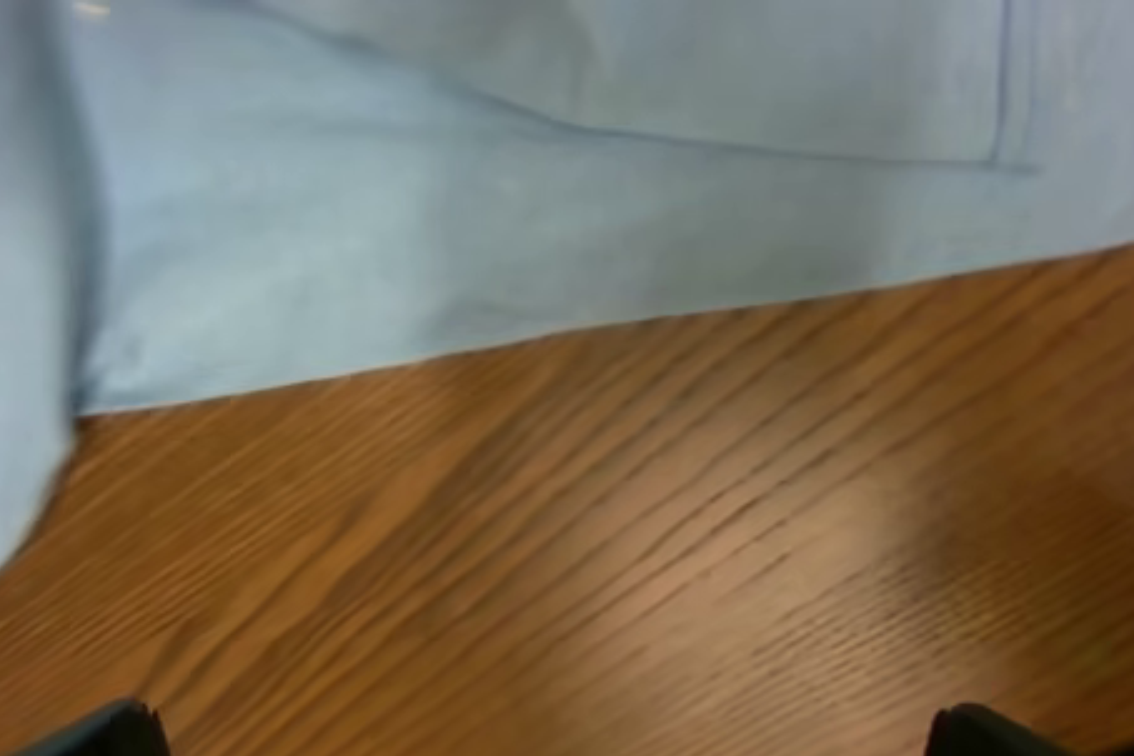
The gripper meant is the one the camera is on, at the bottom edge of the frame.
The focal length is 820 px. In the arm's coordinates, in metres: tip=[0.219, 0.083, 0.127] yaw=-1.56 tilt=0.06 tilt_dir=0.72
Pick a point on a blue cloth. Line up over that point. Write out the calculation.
Blue cloth: at (186, 199)
Spot straight below the gripper: (567, 386)
Error right in the picture ≈ -0.100 m
Error up in the picture ≈ 0.049 m
Picture right, in the arm's axes = (cos(yaw), sin(yaw)) = (cos(-1.56), sin(-1.56)) = (0.011, -1.000)
Picture up, in the arm's axes = (-sin(yaw), cos(yaw)) = (1.000, 0.011)
Move = error right * picture right + error up * picture up = -0.100 * (0.011, -1.000) + 0.049 * (1.000, 0.011) = (0.048, 0.101) m
Goal = tip + move = (0.219, 0.083) + (0.048, 0.101) = (0.267, 0.184) m
Length of the move = sqrt(0.048^2 + 0.101^2) = 0.112 m
Lined up before the move (within 0.02 m)? 0.112 >= 0.02, so no
